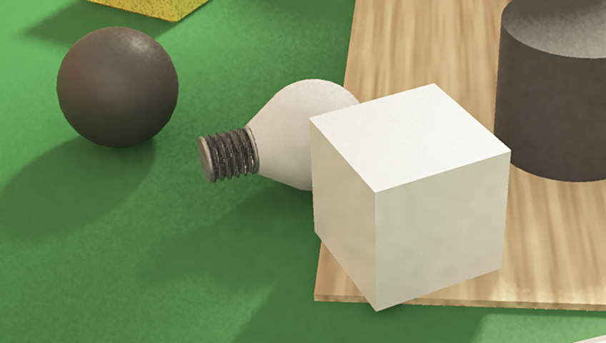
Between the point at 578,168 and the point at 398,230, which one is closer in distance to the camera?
the point at 398,230

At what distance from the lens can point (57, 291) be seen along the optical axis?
1.104 feet

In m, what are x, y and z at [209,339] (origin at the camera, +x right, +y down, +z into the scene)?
(-0.028, 0.050, 0.315)

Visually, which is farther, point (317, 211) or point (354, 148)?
point (317, 211)

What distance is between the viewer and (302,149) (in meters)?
0.35

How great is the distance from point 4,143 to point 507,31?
0.20m

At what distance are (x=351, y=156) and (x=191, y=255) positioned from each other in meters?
0.07

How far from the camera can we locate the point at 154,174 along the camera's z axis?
388mm

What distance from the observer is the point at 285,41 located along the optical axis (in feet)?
1.54

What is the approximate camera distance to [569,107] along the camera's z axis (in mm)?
352

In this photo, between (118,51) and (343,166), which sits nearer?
(343,166)

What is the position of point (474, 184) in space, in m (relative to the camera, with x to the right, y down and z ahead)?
(0.050, 0.004, 0.308)

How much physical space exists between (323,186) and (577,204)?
0.09 metres

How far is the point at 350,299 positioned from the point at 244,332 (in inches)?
1.36

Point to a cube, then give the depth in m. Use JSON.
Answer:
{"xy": [409, 194], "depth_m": 0.299}

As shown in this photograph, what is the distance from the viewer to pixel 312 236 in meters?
0.35

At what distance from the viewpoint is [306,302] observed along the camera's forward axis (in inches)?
12.87

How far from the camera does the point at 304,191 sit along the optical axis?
1.231ft

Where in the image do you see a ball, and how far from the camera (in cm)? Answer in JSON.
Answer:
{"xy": [117, 87], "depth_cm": 37.4}
